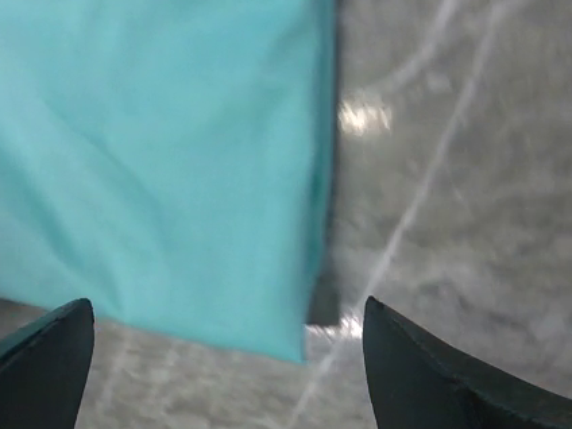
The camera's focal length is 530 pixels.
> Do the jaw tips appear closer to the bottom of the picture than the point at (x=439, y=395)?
no
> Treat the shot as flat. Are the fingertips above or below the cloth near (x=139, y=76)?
below
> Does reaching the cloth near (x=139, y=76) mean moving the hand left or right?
left
